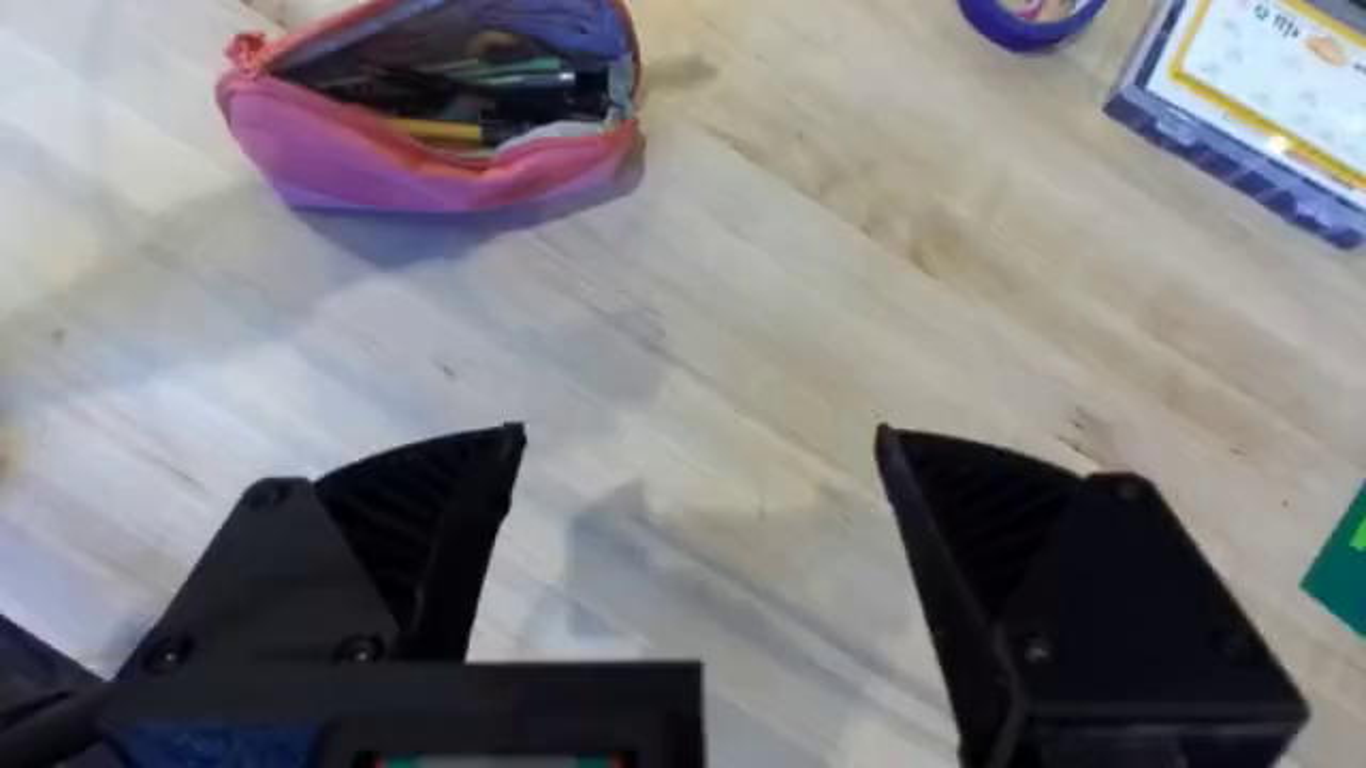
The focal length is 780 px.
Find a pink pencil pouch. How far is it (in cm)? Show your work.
Pixel: (334, 156)
Edge pixels: (220, 106), (634, 106)
Apparent size = 634 − 220 = 414 px
True size ≈ 21.7 cm
Depth = focal length × true size ÷ apparent size = 780 × 21.7 ÷ 414 = 40.9 cm
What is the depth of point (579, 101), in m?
0.455
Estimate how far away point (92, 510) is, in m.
0.435
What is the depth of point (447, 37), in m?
0.436
